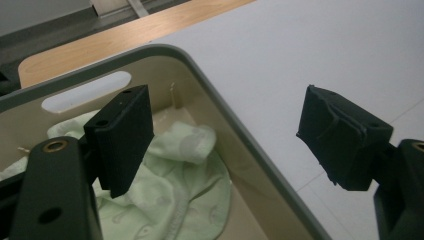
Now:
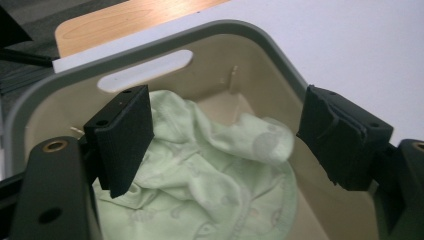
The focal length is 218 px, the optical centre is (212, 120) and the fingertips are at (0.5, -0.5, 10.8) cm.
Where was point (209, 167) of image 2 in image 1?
[148, 172]
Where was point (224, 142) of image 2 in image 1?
[158, 148]
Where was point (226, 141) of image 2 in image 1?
[159, 147]
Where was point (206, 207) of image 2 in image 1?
[142, 208]
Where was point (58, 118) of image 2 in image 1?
[6, 139]
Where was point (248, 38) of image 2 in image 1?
[176, 59]
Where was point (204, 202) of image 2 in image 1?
[140, 204]
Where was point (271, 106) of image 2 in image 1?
[204, 115]
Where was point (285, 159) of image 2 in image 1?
[206, 156]
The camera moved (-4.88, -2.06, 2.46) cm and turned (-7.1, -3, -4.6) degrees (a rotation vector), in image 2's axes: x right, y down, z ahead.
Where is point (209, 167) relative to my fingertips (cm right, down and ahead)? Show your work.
In image 1: (148, 172)
Lens distortion: small
Corrected for the turn = (148, 172) rotated by (7.1, 3, 4.6) degrees = (159, 139)
Parallax in x = 159 - 209 = -50 px
Pixels from centre = 159 - 212 = -53 px
Depth = (focal length * move right - pixels from centre * move ahead) / parallax = (218 * (-4.88) - (-53) * 2.46) / (-50) = (-1063.84 - (-130.38)) / (-50) = -933.46 / (-50) = 18.7 cm
Right of the camera = (x - centre x) * depth / focal length = (209 - 212) * 18.7 / 218 = -0.3 cm
Down from the camera = (y - centre y) * depth / focal length = (167 - 120) * 18.7 / 218 = 4.0 cm
From the fingertips = (right, down, depth) - fingertips = (-0.3, 4.0, 18.7) - (0.5, -0.5, 10.8) = (-0.8, 4.5, 7.9) cm
If I closed now, would that point be between the fingertips? no
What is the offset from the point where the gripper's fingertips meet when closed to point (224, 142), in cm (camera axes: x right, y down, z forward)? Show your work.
In image 1: (158, 148)
Lens distortion: small
Corrected for the turn = (158, 148) rotated by (7.1, 3, 4.6) degrees = (169, 117)
Parallax in x = 169 - 224 = -55 px
Pixels from centre = 169 - 212 = -43 px
Depth = (focal length * move right - pixels from centre * move ahead) / parallax = (218 * (-4.88) - (-43) * 2.46) / (-55) = (-1063.84 - (-105.78)) / (-55) = -958.06 / (-55) = 17.4 cm
Right of the camera = (x - centre x) * depth / focal length = (224 - 212) * 17.4 / 218 = 1.0 cm
Down from the camera = (y - centre y) * depth / focal length = (142 - 120) * 17.4 / 218 = 1.8 cm
From the fingertips = (right, down, depth) - fingertips = (1.0, 1.8, 17.4) - (0.5, -0.5, 10.8) = (0.5, 2.3, 6.6) cm
If I closed now, would that point be between the fingertips? no
